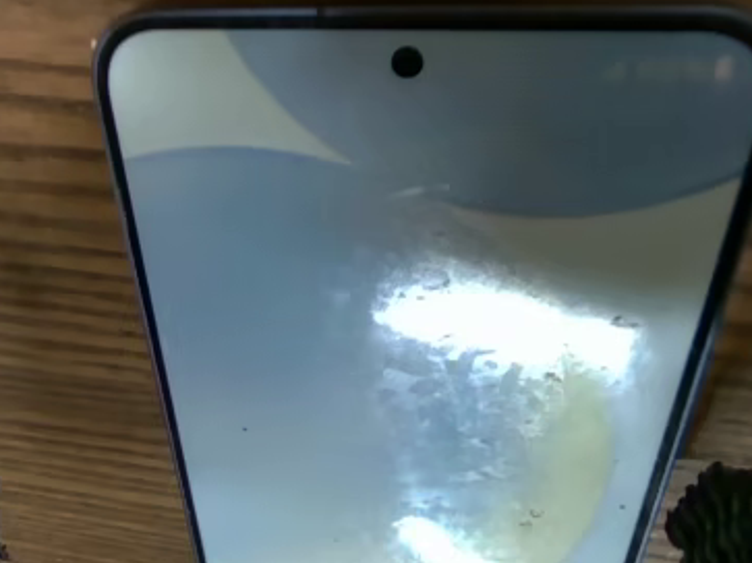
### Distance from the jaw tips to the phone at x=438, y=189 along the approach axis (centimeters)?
0.7 centimetres

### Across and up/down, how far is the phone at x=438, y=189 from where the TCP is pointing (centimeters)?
1.5 centimetres to the right, then 4.5 centimetres up

